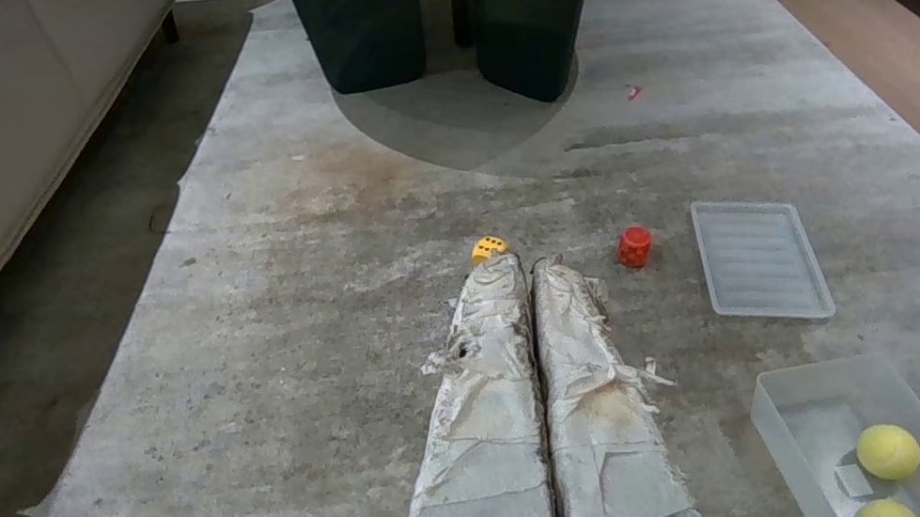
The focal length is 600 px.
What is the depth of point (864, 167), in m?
1.161
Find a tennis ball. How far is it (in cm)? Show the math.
Position in the image: (888, 448)
Endpoints: (888, 424), (888, 479)
Size in pixels = 479 - 424 = 55 px
Physical size ≈ 6.6 cm
Distance = focal length · physical size / size in pixels = 600 · 6.6 / 55 = 72.0 cm
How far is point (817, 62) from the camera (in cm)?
144.7
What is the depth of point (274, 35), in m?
1.726
